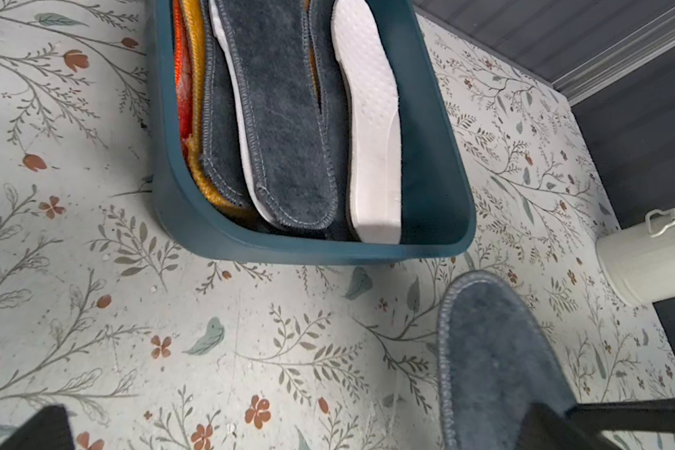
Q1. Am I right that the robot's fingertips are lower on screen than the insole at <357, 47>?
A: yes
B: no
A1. A

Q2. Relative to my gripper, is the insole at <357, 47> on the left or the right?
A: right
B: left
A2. A

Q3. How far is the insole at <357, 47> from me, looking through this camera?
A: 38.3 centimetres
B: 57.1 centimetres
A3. A

